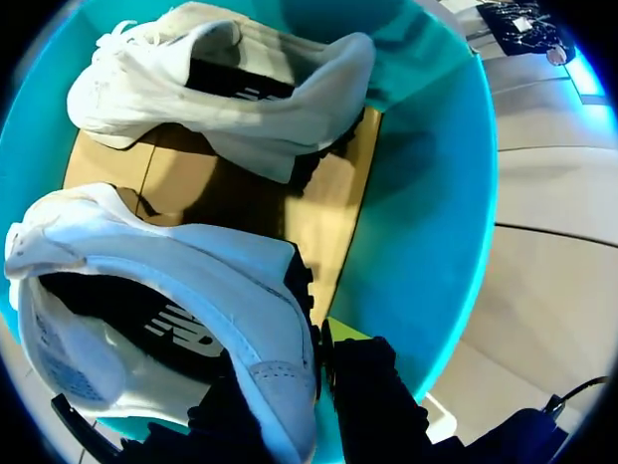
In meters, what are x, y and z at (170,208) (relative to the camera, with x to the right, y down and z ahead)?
(-0.123, -0.022, 0.158)

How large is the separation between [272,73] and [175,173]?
4.66 inches

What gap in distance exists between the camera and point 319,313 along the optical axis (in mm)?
200

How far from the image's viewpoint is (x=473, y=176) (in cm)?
8.5

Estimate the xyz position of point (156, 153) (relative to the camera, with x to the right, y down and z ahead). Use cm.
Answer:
(-14.2, -7.4, 14.9)

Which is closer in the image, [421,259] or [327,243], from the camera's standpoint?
[421,259]

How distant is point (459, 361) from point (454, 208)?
1376 mm

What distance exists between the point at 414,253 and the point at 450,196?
42mm

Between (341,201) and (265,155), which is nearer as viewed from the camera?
(265,155)

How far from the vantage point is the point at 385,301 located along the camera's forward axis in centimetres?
13.2

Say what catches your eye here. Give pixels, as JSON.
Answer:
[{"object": "held shoe", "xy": [172, 303]}]

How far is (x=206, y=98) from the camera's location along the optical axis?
0.256 ft

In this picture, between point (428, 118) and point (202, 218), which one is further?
point (202, 218)

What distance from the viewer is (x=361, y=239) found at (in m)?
0.18

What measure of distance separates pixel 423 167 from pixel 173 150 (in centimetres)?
20.7

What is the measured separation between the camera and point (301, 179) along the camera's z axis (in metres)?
0.18

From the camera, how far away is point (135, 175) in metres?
0.14

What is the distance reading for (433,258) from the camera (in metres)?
0.10
